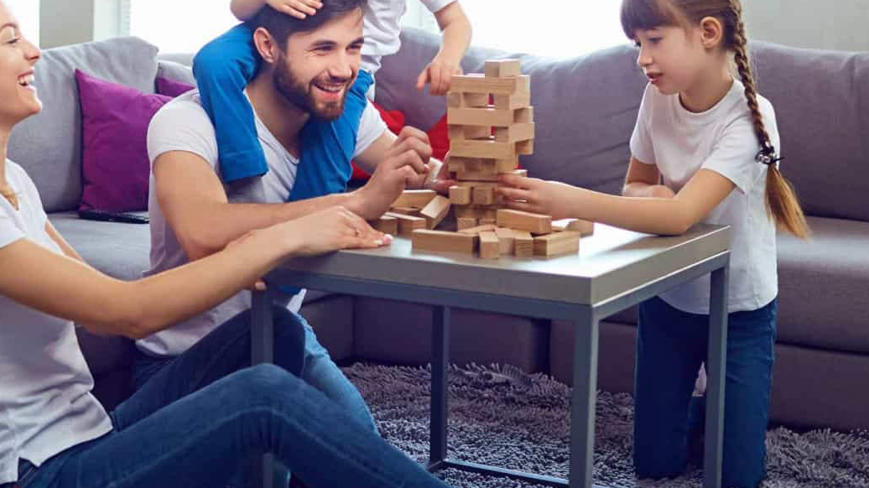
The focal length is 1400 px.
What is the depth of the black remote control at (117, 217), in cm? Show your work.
Edges: (77, 214), (148, 218)
Physical span across the view ≈ 18.2 cm
Span in pixels = √((148 − 77)² + (218 − 214)²) = 71 px
Depth = focal length × physical span ÷ span in pixels = 1400 × 18.2 ÷ 71 = 358.9 cm
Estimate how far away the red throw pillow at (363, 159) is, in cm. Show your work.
Edges: (385, 107), (363, 181)
Physical span across the view ≈ 21.8 cm
Span in pixels = √((385 − 363)² + (181 − 107)²) = 77 px
Depth = focal length × physical span ÷ span in pixels = 1400 × 21.8 ÷ 77 = 396.4 cm
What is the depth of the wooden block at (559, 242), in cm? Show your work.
Edges: (532, 248), (580, 240)
Physical span across the view ≈ 7.1 cm
Span in pixels = √((580 − 532)² + (248 − 240)²) = 49 px
Depth = focal length × physical span ÷ span in pixels = 1400 × 7.1 ÷ 49 = 202.9 cm
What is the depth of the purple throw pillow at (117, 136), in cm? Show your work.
Edges: (119, 84), (119, 220)
Physical span across the view ≈ 35.4 cm
Span in pixels = 220 − 84 = 136 px
Depth = focal length × physical span ÷ span in pixels = 1400 × 35.4 ÷ 136 = 364.4 cm
